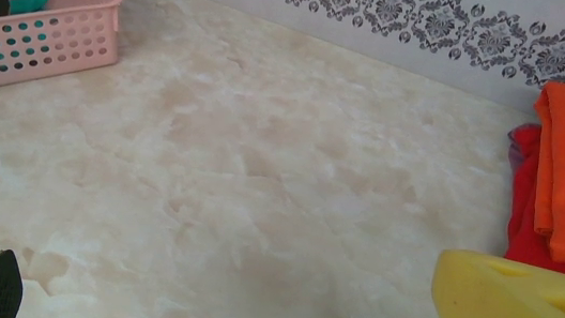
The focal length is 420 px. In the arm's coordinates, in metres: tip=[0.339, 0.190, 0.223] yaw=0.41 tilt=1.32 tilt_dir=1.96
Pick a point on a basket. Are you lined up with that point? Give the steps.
Basket: pixel (43, 33)
Spot straight below the gripper: below the image
Error right in the image ≈ -0.173 m
Error up in the image ≈ 0.329 m
Image right, in the arm's axes = (cos(yaw), sin(yaw)) = (cos(0.41), sin(0.41)) = (0.917, 0.399)
Image up, in the arm's axes = (-sin(yaw), cos(yaw)) = (-0.399, 0.917)
Move = error right * image right + error up * image up = -0.173 * (0.917, 0.399) + 0.329 * (-0.399, 0.917) = (-0.290, 0.233) m
Goal = tip + move = (0.339, 0.190) + (-0.290, 0.233) = (0.049, 0.423) m
Length of the move = sqrt((-0.290)^2 + 0.233^2) = 0.372 m
Lined up (within 0.02 m)? 0.372 >= 0.02, so no
